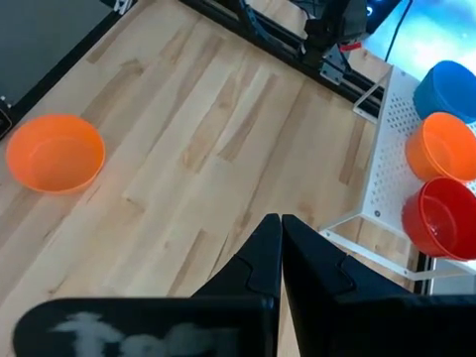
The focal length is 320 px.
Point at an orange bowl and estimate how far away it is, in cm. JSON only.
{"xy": [55, 154], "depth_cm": 47.7}
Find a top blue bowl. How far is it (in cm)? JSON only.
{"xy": [451, 93], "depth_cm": 58.4}
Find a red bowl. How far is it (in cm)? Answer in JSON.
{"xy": [444, 218], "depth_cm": 49.5}
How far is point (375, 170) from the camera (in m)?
0.495
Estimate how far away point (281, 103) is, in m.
0.661
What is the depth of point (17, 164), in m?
0.430
